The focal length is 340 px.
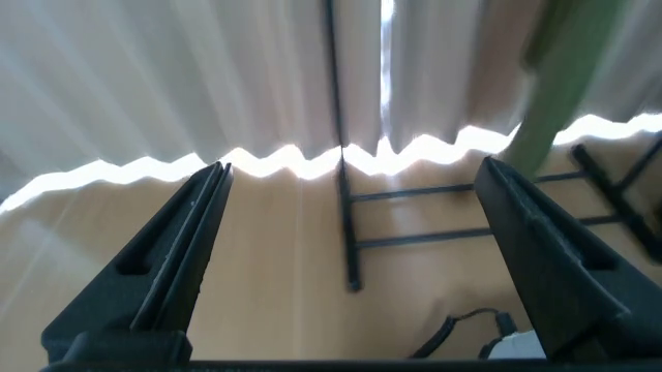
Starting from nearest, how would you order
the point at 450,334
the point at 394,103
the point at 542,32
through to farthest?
the point at 542,32 < the point at 450,334 < the point at 394,103

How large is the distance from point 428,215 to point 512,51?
500 mm

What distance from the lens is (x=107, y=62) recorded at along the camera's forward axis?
85.5 centimetres

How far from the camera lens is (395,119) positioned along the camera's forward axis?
1009mm

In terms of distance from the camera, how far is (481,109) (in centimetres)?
104.6

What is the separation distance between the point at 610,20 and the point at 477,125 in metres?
0.672

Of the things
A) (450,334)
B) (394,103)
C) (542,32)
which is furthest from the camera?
(394,103)

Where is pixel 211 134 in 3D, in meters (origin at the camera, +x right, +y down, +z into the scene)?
(-0.363, -0.168, 1.049)

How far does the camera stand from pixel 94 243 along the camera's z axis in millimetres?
1018

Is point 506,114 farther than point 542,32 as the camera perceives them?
Yes

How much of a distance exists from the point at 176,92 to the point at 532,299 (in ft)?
3.247

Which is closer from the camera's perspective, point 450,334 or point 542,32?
point 542,32

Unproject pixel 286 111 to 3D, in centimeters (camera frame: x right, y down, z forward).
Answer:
(-12.4, -23.0, 100.1)

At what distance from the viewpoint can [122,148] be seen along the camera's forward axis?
42.84 inches

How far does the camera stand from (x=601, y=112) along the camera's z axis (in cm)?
99.5

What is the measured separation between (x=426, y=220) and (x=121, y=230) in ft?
3.052

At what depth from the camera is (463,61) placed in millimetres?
895

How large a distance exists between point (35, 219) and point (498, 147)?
1.551 m

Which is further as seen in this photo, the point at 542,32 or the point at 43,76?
the point at 43,76

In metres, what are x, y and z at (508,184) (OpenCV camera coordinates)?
(0.074, -0.002, 0.136)

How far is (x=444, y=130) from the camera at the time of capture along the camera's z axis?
108.8 cm

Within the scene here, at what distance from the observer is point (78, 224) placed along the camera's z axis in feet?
3.504

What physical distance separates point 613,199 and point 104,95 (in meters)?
1.449
